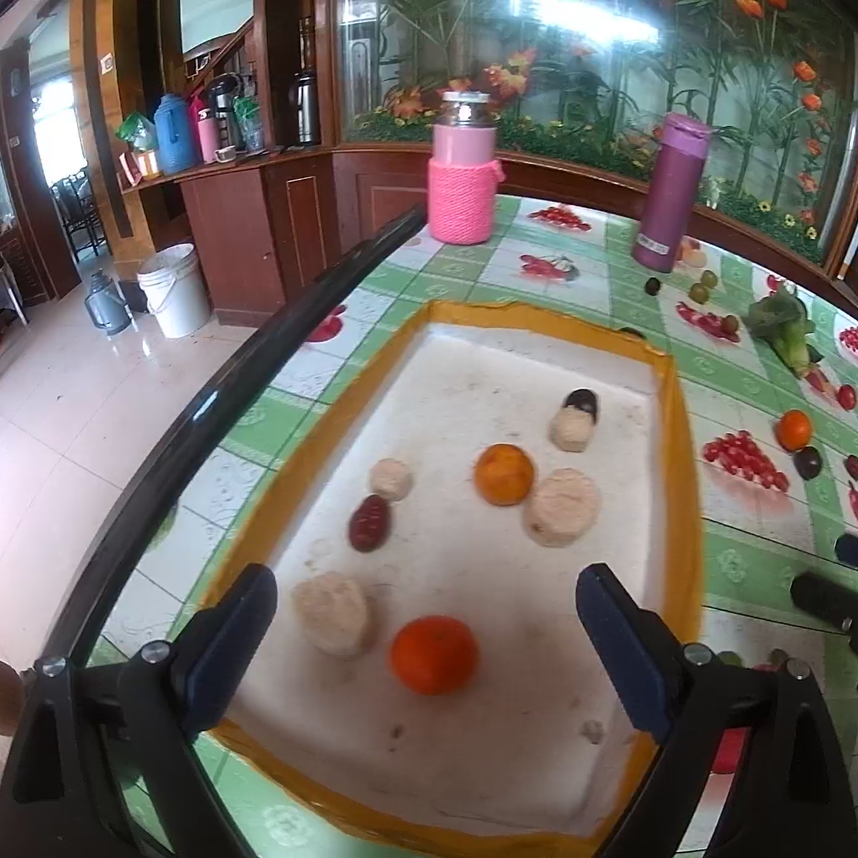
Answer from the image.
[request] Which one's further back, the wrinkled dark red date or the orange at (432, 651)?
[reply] The wrinkled dark red date.
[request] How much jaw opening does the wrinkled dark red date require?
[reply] 0.8 inches.
